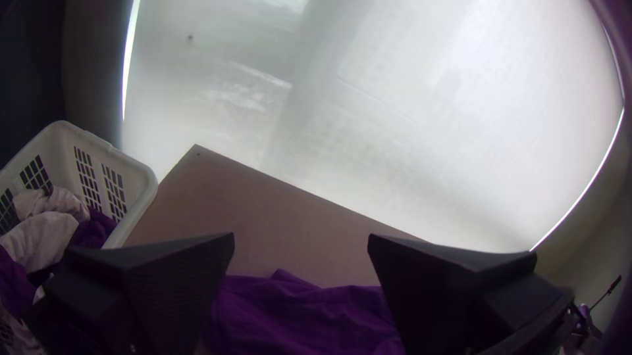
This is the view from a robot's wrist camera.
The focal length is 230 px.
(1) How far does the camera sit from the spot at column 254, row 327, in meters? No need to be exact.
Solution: The depth is 0.23 metres.
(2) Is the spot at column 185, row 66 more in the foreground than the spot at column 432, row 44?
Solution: Nope.
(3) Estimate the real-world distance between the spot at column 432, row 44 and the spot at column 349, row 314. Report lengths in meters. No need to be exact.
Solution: Approximately 0.53 metres.
